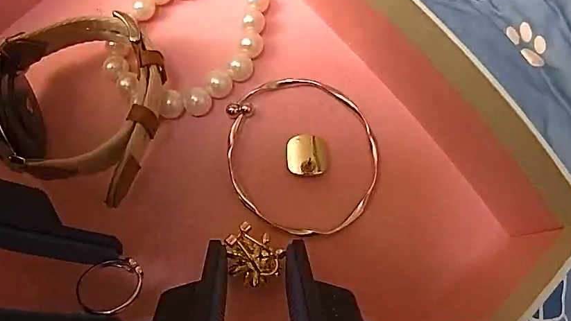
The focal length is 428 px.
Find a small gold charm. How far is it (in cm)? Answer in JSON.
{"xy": [253, 262], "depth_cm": 12.9}
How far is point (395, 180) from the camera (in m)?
0.138
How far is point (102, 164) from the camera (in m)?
0.122
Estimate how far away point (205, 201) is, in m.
0.139
